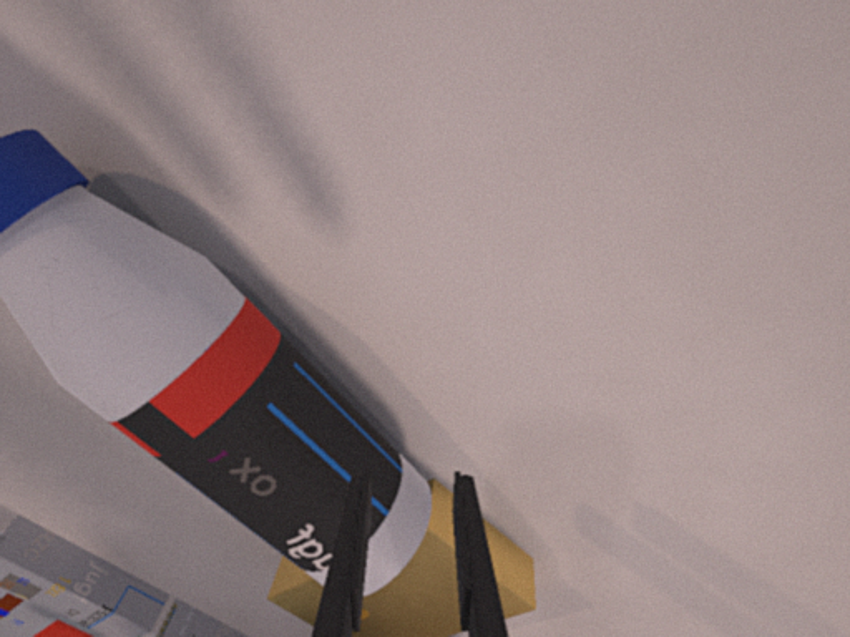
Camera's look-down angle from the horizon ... 55 degrees
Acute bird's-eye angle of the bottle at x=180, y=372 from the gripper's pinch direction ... 53 degrees
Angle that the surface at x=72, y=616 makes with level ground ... 0 degrees
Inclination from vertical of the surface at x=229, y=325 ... 7 degrees
